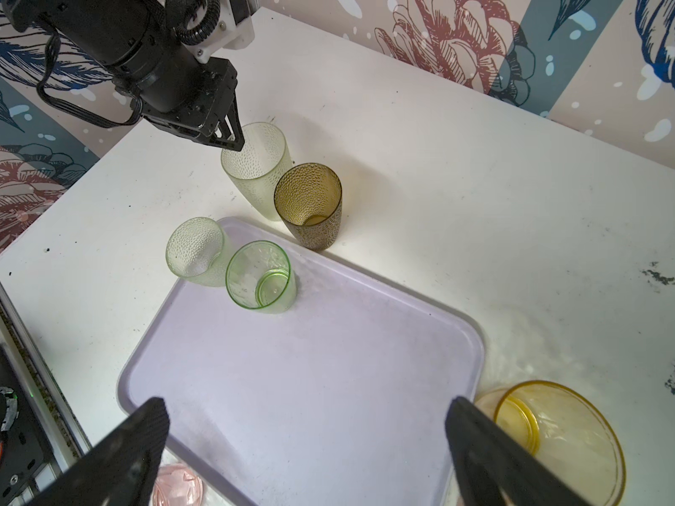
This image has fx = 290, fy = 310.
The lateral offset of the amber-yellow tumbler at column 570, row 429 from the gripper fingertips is twenty-two centimetres right.
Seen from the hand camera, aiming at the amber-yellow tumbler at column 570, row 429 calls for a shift down.
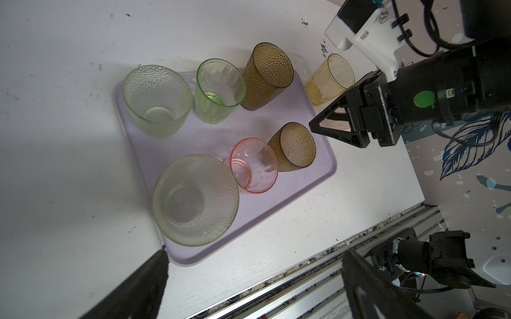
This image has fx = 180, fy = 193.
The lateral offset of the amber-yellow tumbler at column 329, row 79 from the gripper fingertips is sixteen centimetres right.
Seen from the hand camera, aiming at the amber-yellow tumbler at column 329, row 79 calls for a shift up.
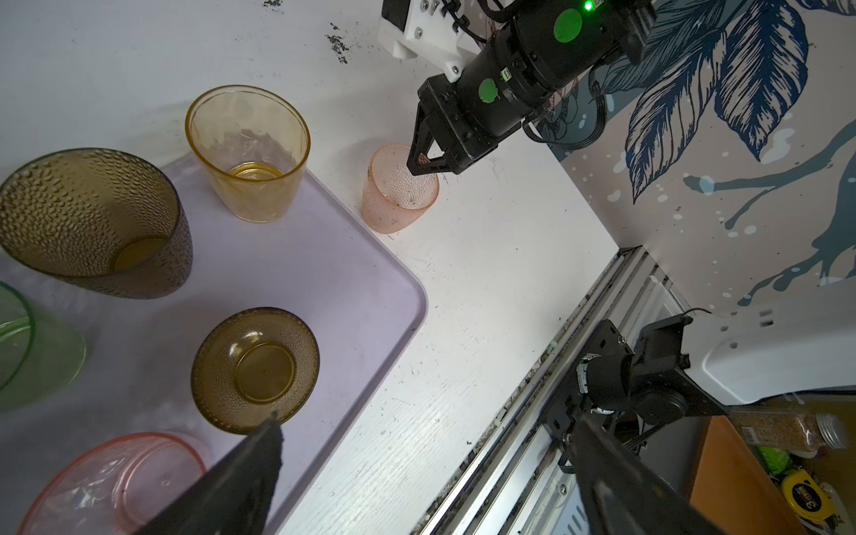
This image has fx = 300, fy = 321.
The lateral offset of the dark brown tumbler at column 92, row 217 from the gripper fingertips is twenty-three centimetres left.
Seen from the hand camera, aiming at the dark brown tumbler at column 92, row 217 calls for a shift up.
